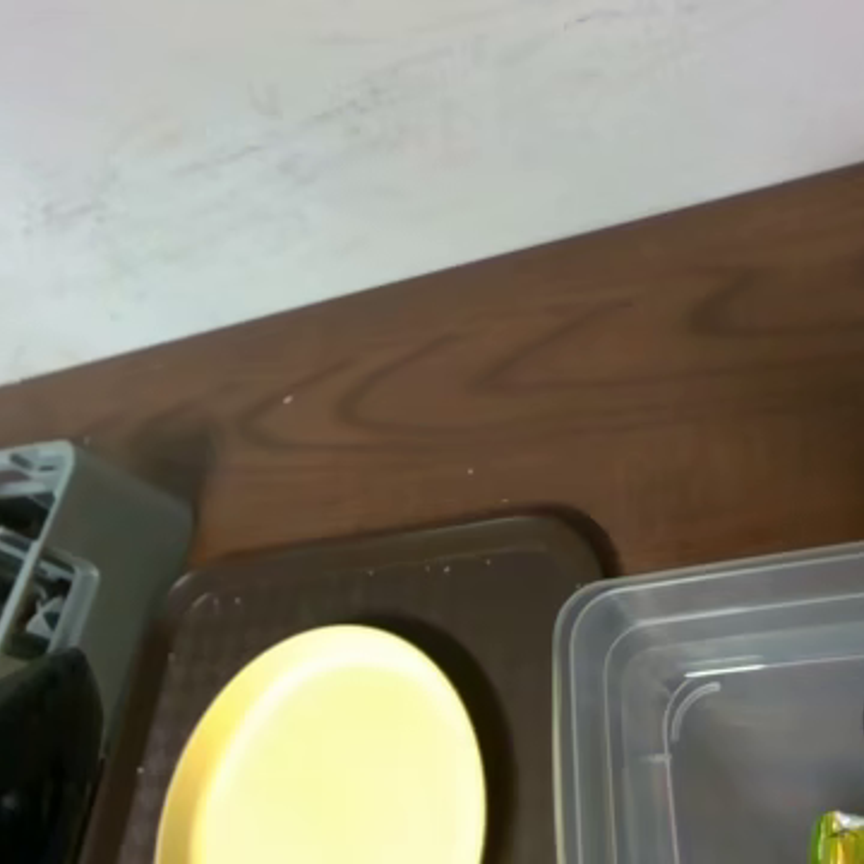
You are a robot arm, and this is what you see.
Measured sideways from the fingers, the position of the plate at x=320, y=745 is 8 cm to the left.
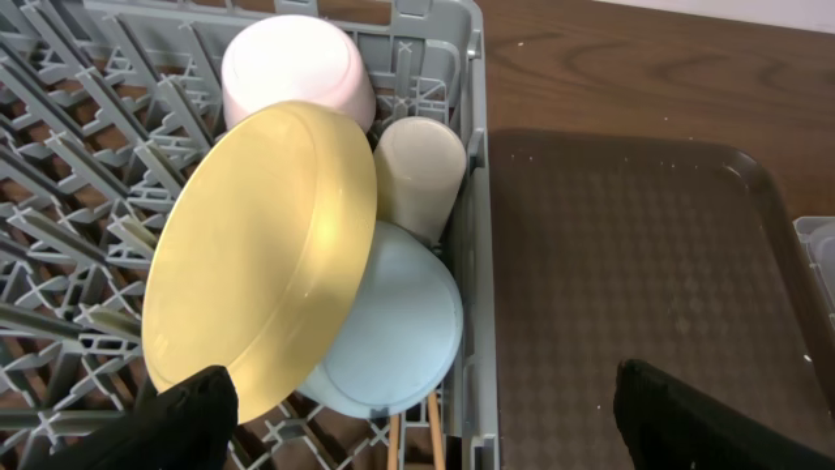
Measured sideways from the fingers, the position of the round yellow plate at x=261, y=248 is 7 cm to the left.
